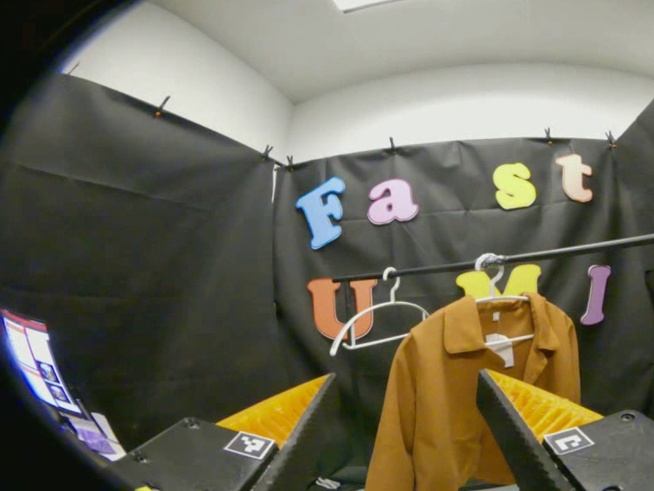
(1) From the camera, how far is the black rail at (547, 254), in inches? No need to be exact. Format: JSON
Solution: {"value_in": 13}
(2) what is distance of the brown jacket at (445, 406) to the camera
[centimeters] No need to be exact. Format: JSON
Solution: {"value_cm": 35}
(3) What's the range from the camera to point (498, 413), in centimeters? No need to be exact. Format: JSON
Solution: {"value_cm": 9}
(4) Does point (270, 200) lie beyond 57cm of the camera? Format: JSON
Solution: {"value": true}
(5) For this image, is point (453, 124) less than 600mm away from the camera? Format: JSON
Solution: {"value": false}
